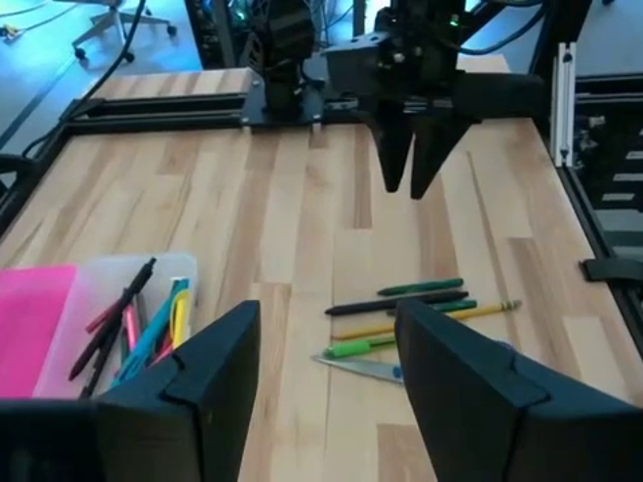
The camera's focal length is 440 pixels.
the spot at [397, 58] depth from viewpoint (meters) = 0.30
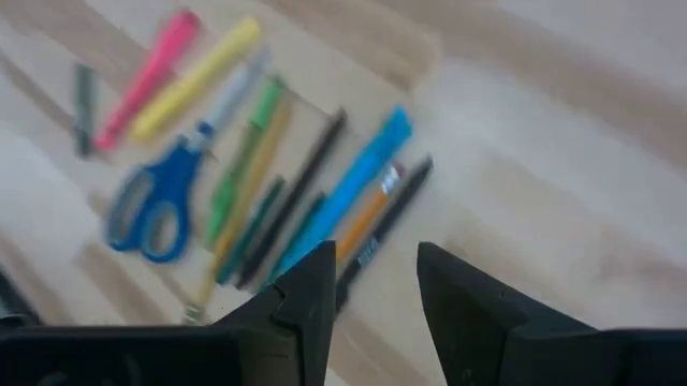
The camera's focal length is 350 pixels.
the spot at [119, 105] depth from viewpoint (meters) = 0.30
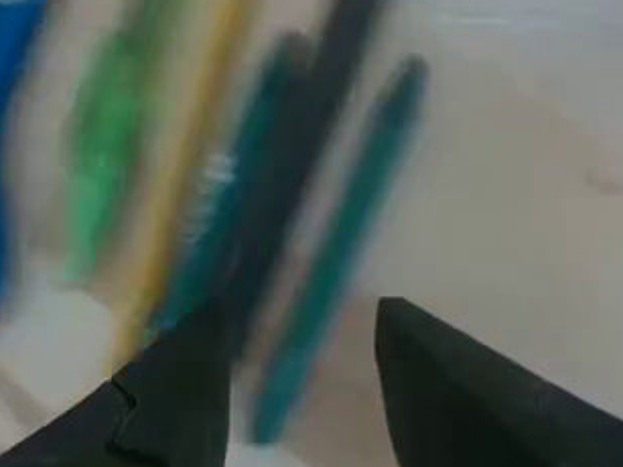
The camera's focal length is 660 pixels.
the spot at [352, 141] depth from viewpoint (meters) = 0.14
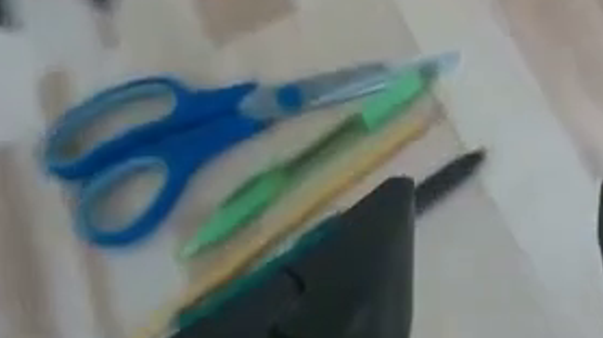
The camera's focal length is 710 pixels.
the spot at [213, 124] depth from viewpoint (meters) = 0.34
